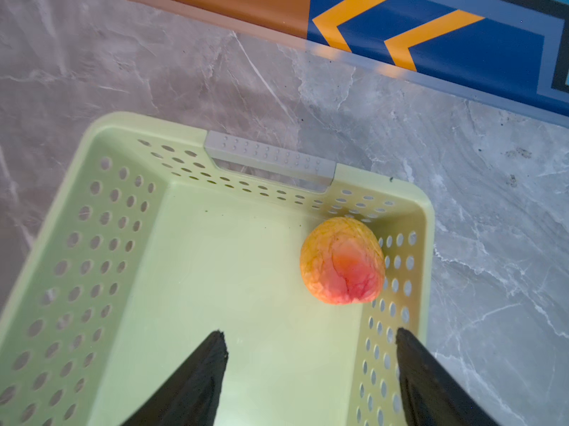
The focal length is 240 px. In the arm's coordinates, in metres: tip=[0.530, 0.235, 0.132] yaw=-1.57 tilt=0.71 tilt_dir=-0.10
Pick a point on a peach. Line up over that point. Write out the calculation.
Peach: pixel (342, 256)
Where the gripper would land: (299, 305)
Gap right in the image ≈ 0.024 m
Gap up in the image ≈ 0.035 m
Image right, in the arm's axes = (cos(yaw), sin(yaw)) = (cos(-1.57), sin(-1.57)) = (0.001, -1.000)
Image up, in the arm's axes = (-sin(yaw), cos(yaw)) = (1.000, 0.001)
Move = gap right × image right + gap up × image up = 0.024 × (0.001, -1.000) + 0.035 × (1.000, 0.001) = (0.035, -0.024) m
New position = tip + move = (0.530, 0.235) + (0.035, -0.024) = (0.565, 0.211) m
Length of the move = √(0.035² + (-0.024)²) = 0.042 m
Lined up before moving (within 0.02 m)? 0.042 ≥ 0.02, so no
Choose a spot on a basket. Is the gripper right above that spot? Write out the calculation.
Basket: pixel (164, 255)
Where the gripper would land: (299, 305)
Gap right in the image ≈ -0.114 m
Gap up in the image ≈ 0.037 m
Image right, in the arm's axes = (cos(yaw), sin(yaw)) = (cos(-1.57), sin(-1.57)) = (0.001, -1.000)
Image up, in the arm's axes = (-sin(yaw), cos(yaw)) = (1.000, 0.001)
Move = gap right × image right + gap up × image up = -0.114 × (0.001, -1.000) + 0.037 × (1.000, 0.001) = (0.037, 0.114) m
New position = tip + move = (0.530, 0.235) + (0.037, 0.114) = (0.567, 0.349) m
Length of the move = √(0.037² + 0.114²) = 0.120 m
Lined up (within 0.02 m)? 0.120 ≥ 0.02, so no
